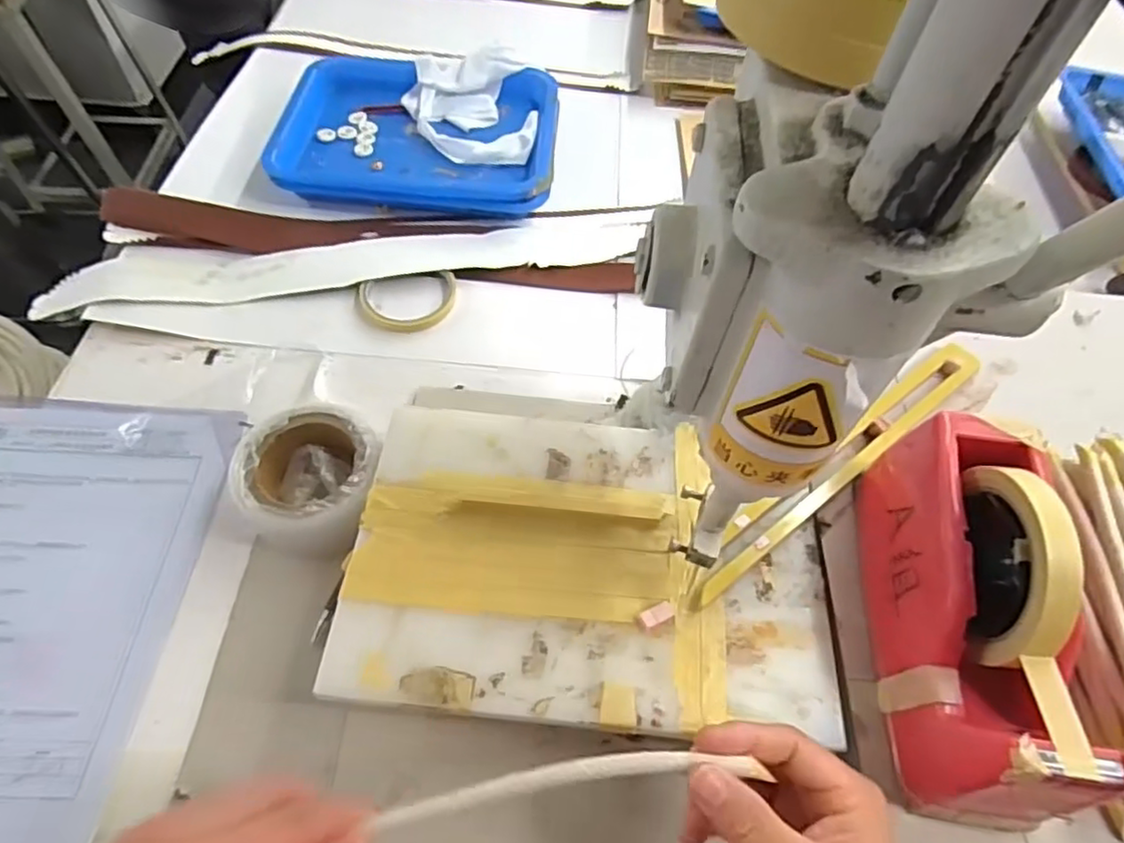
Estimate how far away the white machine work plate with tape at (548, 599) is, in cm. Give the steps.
Opposite edges: (315, 678), (845, 725)
Actual size ~ 34.2 cm
Size in the image = sqrt((845 - 315)**2 + (725 - 678)**2) = 532 px
Focal length ~ 650 px
Depth = focal length * actual size / size in the image = 650 * 34.2 / 532 = 41.8 cm
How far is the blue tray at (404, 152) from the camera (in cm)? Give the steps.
Opposite edges: (267, 141), (554, 157)
Actual size ~ 31.3 cm
Size in the image = sqrt((554 - 267)**2 + (157 - 141)**2) = 287 px
Depth = focal length * actual size / size in the image = 650 * 31.3 / 287 = 70.9 cm
